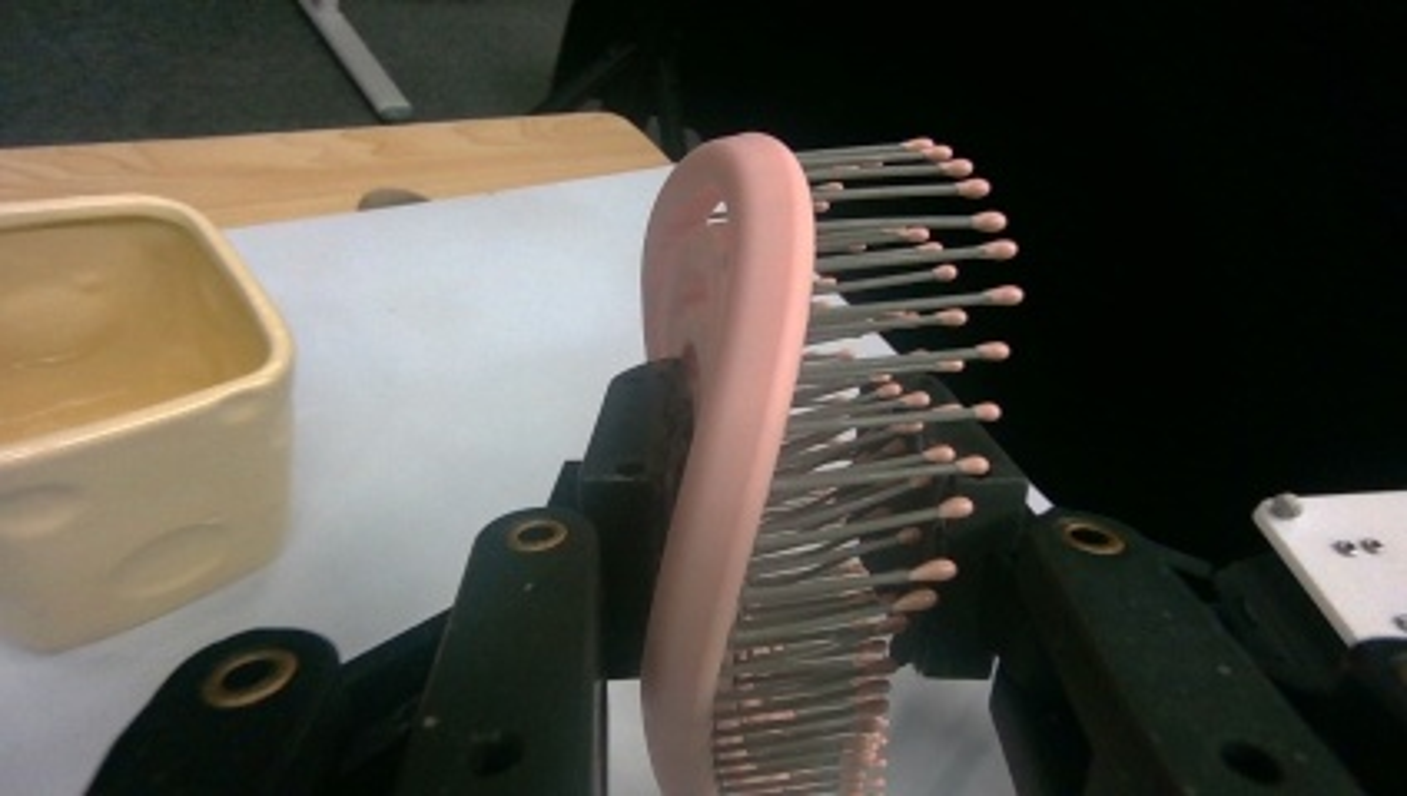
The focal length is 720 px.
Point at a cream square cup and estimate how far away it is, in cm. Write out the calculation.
Location: (144, 333)
Opposite edges: (146, 197), (146, 621)
Apparent span = 621 - 197 = 424 px
True span ~ 13.2 cm
Depth = focal length * true span / apparent span = 720 * 13.2 / 424 = 22.4 cm
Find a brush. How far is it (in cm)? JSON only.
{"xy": [778, 336], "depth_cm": 6.7}
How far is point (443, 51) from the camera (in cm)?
167.8
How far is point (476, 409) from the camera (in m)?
0.345
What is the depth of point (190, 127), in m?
1.213
